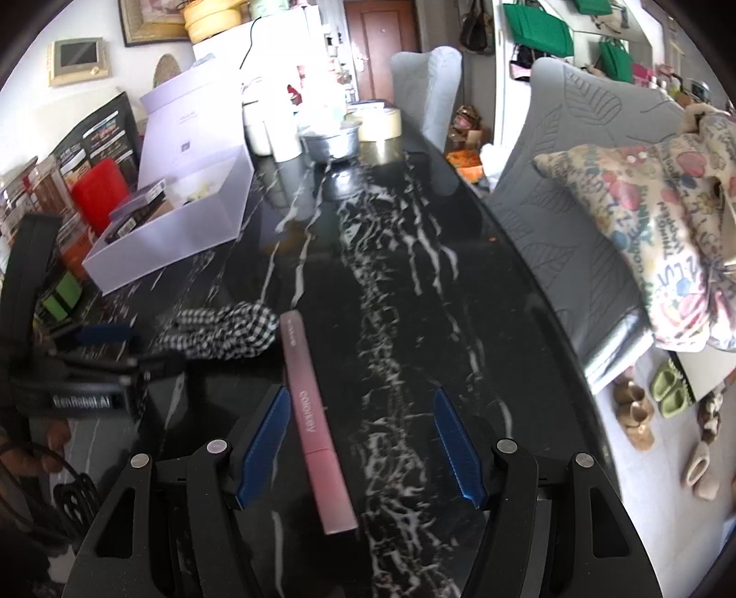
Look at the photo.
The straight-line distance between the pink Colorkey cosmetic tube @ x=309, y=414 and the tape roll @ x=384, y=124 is 48.2 cm.
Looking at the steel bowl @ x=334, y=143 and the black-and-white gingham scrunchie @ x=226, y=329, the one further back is the steel bowl.
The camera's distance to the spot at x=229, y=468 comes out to 6.7 cm.
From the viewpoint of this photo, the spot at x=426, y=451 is 12.6 cm away.
